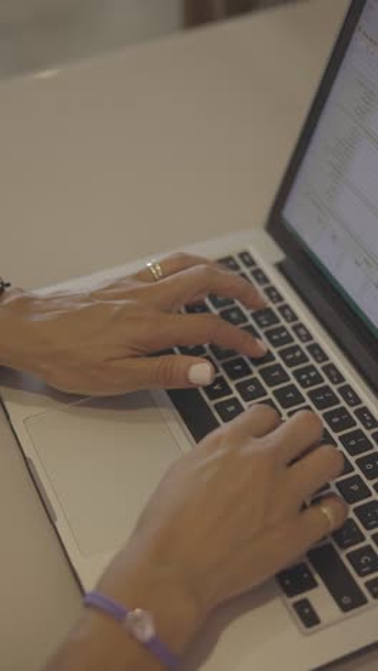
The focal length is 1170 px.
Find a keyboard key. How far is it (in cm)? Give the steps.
Location: (337, 578)
Opposite edges: (317, 548), (357, 607)
Span in pixels = √((357 − 317)² + (607 − 548)²) = 71 px
True span ≈ 3.9 cm
Distance from the camera = focal length × true span / span in pixels = 1170 × 3.9 / 71 = 64.3 cm
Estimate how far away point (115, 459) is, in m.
0.692
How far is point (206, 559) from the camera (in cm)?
61.9
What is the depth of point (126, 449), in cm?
69.8
